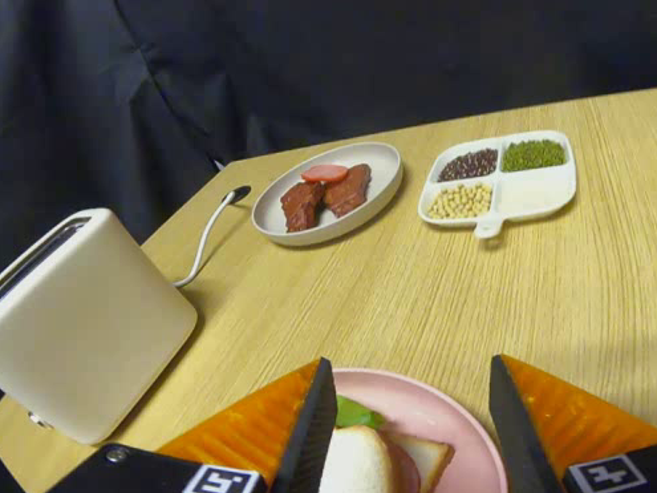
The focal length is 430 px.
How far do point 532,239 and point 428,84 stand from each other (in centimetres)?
48.2

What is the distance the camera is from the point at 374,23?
0.657 metres

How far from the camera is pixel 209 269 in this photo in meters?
0.558

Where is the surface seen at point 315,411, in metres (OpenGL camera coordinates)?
(-0.006, -0.054, -0.118)

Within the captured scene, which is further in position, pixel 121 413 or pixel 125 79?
pixel 125 79

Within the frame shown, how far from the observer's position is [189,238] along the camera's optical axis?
0.673 m

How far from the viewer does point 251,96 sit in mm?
991

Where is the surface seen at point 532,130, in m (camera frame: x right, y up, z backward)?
(0.258, 0.165, -0.491)

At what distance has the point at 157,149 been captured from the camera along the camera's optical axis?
3.598ft

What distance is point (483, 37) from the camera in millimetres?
573

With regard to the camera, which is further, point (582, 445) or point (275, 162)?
point (275, 162)

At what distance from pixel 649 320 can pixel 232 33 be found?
0.974 m

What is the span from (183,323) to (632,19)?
0.718m

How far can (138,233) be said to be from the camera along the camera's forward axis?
3.672 feet

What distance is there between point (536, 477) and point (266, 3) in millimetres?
917

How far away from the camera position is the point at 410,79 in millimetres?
712

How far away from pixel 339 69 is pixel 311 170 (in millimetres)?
346

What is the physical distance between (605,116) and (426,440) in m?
0.468

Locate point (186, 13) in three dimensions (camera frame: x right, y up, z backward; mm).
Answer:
(-373, 614, -873)

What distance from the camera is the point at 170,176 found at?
1.137 meters

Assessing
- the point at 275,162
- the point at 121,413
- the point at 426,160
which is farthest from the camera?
the point at 275,162

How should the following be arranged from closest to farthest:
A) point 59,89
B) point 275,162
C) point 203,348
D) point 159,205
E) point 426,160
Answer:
point 203,348, point 426,160, point 275,162, point 59,89, point 159,205

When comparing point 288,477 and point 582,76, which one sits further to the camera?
point 582,76
